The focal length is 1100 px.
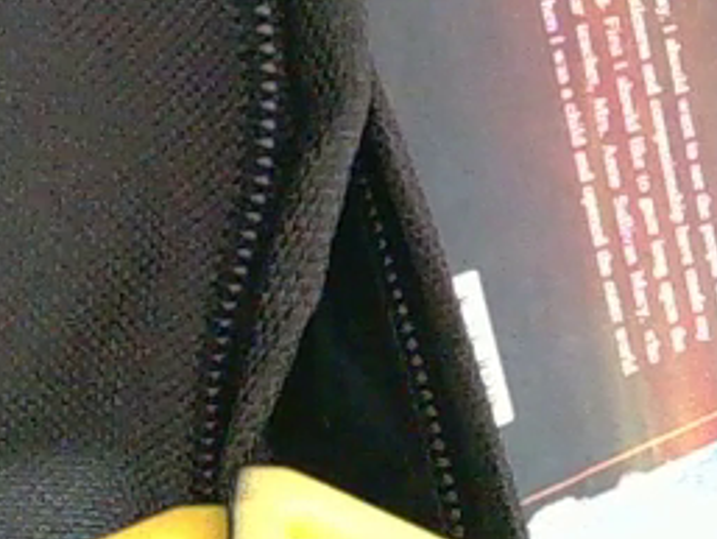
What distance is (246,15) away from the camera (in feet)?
0.306

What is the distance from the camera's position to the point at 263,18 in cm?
9.3

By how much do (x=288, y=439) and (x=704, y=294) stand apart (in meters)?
0.154

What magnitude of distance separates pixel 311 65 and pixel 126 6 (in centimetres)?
1.8

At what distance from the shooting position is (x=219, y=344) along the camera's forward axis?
9.8cm

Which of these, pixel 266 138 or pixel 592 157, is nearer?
pixel 266 138

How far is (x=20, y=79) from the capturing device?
9.9 centimetres

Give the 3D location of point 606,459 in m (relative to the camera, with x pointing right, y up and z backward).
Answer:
(0.049, -0.037, -0.234)

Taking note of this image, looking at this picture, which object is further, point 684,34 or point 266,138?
point 684,34

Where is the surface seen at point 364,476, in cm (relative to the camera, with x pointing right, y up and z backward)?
(0.0, -1.8, -10.2)

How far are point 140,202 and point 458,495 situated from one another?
38 mm

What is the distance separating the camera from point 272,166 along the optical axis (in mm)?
95

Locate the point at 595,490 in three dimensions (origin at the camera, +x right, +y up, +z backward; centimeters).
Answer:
(4.7, -4.3, -23.5)

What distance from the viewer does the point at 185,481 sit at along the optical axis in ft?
0.336

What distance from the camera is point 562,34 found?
21.3 centimetres

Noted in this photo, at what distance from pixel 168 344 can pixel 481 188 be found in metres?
0.119

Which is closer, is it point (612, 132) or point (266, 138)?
point (266, 138)

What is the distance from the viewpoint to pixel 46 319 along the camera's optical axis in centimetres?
10.3

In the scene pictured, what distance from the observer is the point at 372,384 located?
0.327 ft

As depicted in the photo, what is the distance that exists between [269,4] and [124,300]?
3.1 cm

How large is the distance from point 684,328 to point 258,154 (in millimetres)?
161
